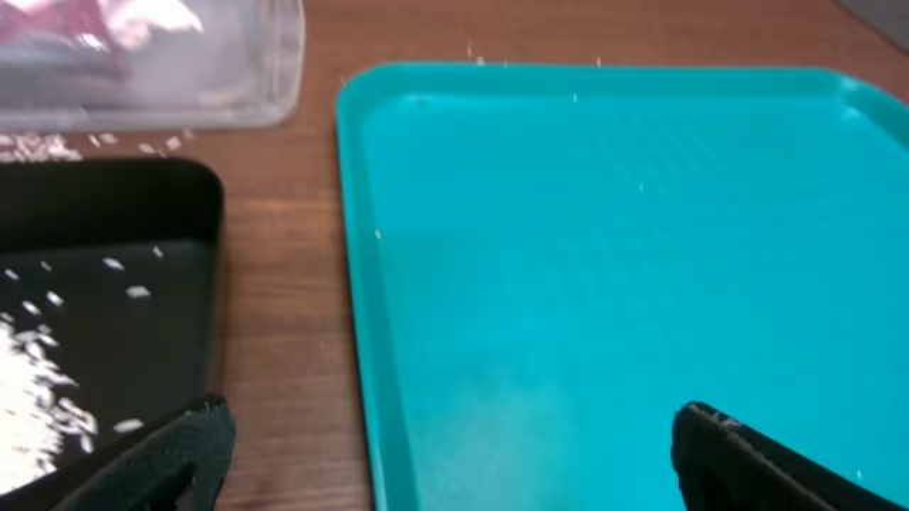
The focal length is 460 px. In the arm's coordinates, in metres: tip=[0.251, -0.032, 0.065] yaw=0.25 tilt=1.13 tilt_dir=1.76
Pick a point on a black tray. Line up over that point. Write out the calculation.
Black tray: pixel (90, 212)
Where the gripper would land: (423, 496)
Offset right in the picture ≈ -0.142 m
Offset up in the picture ≈ 0.096 m
Picture right, in the arm's axes = (cos(yaw), sin(yaw)) = (cos(0.25), sin(0.25)) = (0.969, 0.247)
Picture up, in the arm's axes = (-sin(yaw), cos(yaw)) = (-0.247, 0.969)
Move = offset right × picture right + offset up × picture up = -0.142 × (0.969, 0.247) + 0.096 × (-0.247, 0.969) = (-0.161, 0.058) m
Goal = tip + move = (0.251, -0.032) + (-0.161, 0.058) = (0.090, 0.026) m
Distance to move = √((-0.161)² + 0.058²) = 0.171 m
Lined up before the move (within 0.02 m)? 0.171 ≥ 0.02, so no
